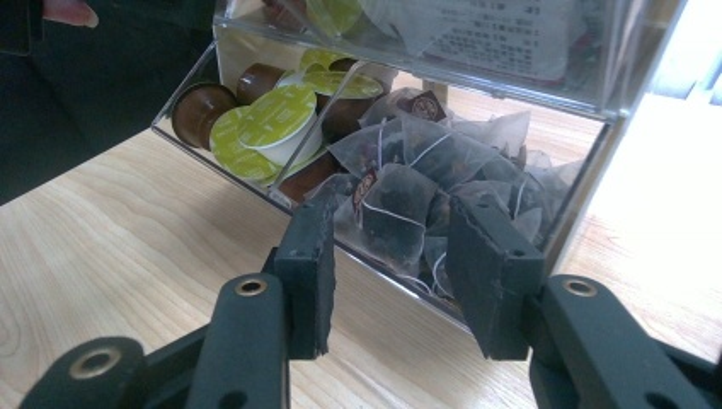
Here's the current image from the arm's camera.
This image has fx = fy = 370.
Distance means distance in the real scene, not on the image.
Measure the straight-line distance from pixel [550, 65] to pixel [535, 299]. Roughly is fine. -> about 9 cm
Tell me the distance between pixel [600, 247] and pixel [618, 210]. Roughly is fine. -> about 4 cm
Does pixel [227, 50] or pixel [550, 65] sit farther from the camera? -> pixel [227, 50]
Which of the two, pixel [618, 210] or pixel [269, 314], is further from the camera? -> pixel [618, 210]
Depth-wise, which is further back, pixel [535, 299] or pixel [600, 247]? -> pixel [600, 247]
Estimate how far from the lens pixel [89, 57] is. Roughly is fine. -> about 90 cm
